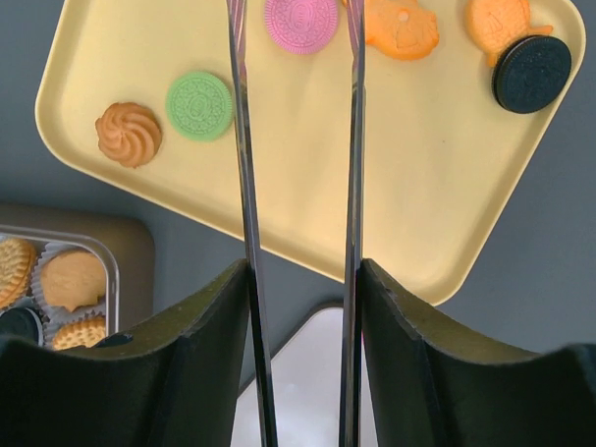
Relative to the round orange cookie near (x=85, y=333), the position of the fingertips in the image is higher.
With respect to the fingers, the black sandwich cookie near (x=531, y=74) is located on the right.
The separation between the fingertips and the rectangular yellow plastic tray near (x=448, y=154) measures 6 in.
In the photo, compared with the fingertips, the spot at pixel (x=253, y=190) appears higher.
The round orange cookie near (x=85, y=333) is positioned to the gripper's left.
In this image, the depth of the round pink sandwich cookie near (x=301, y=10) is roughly 9 in.
